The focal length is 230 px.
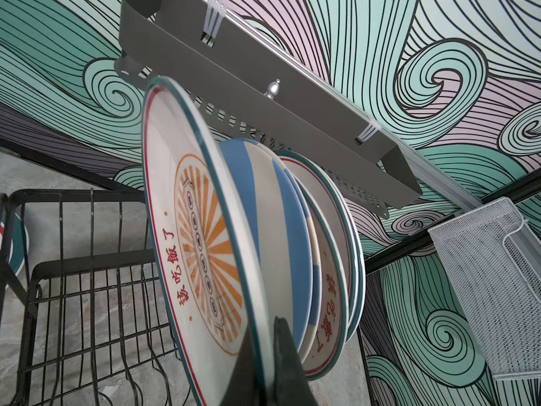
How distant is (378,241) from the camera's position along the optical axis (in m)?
0.68

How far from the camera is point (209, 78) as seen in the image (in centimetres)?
20.8

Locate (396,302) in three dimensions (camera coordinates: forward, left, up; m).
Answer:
(0.651, -0.351, -0.258)

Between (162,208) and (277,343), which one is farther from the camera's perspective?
(162,208)

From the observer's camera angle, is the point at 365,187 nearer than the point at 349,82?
Yes

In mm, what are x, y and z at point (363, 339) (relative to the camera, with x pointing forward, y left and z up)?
(685, -273, -376)

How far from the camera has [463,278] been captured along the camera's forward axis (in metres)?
0.47

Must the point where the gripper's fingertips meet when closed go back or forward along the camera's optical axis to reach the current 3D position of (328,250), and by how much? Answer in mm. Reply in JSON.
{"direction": "forward", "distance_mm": 60}

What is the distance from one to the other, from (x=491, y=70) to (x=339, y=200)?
14.49 inches

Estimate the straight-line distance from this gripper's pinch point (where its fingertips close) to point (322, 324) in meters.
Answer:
0.09

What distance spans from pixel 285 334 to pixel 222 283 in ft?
0.20

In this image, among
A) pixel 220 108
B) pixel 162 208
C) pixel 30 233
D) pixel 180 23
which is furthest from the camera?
pixel 30 233

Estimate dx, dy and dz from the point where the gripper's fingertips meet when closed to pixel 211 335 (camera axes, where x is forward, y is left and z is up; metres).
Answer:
(0.057, 0.037, -0.033)

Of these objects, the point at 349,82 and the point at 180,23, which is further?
the point at 349,82

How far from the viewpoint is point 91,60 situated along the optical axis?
0.34 meters

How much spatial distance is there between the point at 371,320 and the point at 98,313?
26.94 inches

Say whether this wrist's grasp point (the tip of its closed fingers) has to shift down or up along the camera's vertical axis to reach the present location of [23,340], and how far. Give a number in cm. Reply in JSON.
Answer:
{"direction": "down", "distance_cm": 10.9}

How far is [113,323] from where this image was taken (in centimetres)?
36.5

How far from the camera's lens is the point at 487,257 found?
45.3 centimetres

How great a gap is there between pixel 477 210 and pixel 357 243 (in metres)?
0.48

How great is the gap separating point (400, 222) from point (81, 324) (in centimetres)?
70.4

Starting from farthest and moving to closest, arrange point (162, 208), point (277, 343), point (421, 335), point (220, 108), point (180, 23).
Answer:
point (421, 335)
point (180, 23)
point (220, 108)
point (162, 208)
point (277, 343)

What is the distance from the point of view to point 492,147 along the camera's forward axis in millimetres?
443

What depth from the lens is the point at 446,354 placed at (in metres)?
0.53

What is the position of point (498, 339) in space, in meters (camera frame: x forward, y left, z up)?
(0.405, -0.392, -0.219)

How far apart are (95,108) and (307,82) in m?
0.37

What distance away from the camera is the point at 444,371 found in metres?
0.52
